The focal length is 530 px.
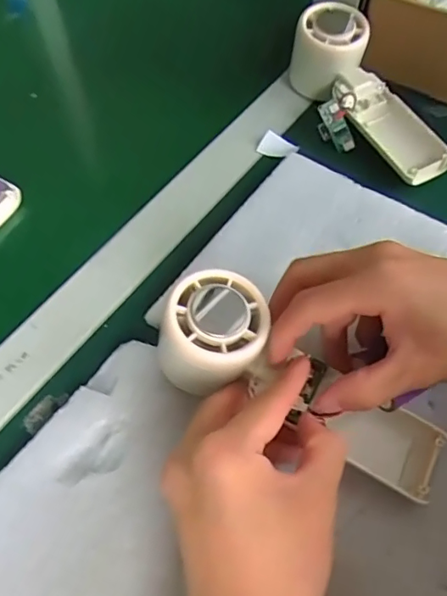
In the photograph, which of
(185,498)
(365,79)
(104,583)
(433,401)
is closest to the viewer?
(185,498)

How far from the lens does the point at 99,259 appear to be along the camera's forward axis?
0.365 m

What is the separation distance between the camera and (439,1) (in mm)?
525

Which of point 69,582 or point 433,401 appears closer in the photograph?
point 69,582

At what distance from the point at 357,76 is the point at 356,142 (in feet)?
0.181

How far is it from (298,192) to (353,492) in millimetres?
205

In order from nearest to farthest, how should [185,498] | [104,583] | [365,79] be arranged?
1. [185,498]
2. [104,583]
3. [365,79]

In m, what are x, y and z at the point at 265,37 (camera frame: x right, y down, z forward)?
(0.065, -0.410, 0.835)

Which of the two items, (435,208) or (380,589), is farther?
(435,208)

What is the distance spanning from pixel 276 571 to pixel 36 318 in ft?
0.717

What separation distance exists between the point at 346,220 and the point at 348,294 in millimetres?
136

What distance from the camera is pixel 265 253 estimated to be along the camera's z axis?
360 millimetres

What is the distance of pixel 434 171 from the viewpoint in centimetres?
39.3

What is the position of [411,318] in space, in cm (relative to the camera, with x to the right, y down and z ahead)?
(8.7, 0.9, 24.8)

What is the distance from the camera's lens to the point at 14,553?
263mm

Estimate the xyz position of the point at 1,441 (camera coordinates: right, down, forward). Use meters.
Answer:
(-0.128, 0.083, 0.304)

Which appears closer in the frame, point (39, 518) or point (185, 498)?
point (185, 498)

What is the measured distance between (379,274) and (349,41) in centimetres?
24.8

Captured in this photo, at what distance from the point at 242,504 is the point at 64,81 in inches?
28.88

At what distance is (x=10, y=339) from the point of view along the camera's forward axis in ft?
1.107

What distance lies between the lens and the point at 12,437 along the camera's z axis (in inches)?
11.98

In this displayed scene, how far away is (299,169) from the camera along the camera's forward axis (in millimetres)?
393

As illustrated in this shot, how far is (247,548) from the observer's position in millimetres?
210
